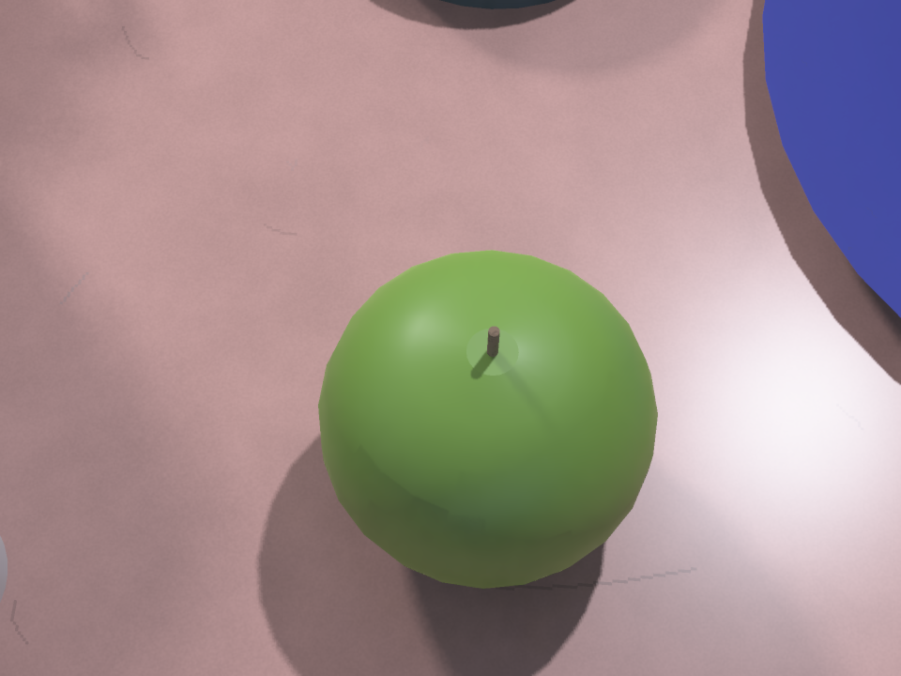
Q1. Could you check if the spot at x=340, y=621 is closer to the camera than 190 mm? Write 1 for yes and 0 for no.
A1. 0

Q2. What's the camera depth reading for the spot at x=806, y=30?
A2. 500 mm

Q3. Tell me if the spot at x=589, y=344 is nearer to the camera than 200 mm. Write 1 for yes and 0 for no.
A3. 0

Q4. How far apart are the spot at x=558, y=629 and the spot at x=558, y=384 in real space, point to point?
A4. 79 mm

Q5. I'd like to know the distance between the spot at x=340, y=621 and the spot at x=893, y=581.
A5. 138 mm

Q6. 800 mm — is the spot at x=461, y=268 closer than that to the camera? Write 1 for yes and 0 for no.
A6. 1

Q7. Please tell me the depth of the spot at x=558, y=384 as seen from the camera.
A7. 388 mm

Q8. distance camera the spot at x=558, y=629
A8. 438 mm

